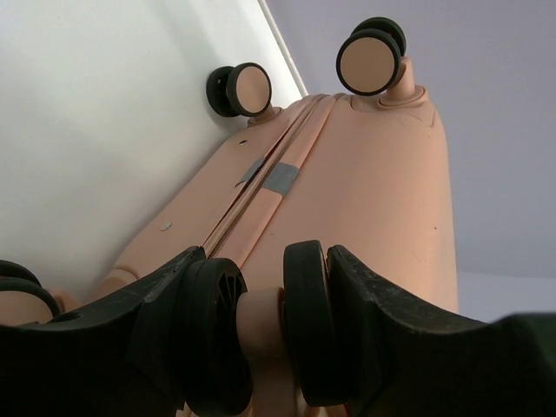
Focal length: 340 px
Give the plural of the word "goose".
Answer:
Geese
What is the distance between the camera and the spot at (x=315, y=188)?
Answer:
About 22.4 centimeters.
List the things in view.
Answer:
A peach-coloured suitcase with black-rimmed wheels, a pale surface and the dark gripper fingers are in view.
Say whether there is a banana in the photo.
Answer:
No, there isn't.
Range to the luggage @ (x=365, y=192)?
Answer:
About 21.7 centimeters.
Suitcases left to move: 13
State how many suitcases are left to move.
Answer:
There are 13 suitcases left to move.
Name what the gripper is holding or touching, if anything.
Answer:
A suitcase wheel mount
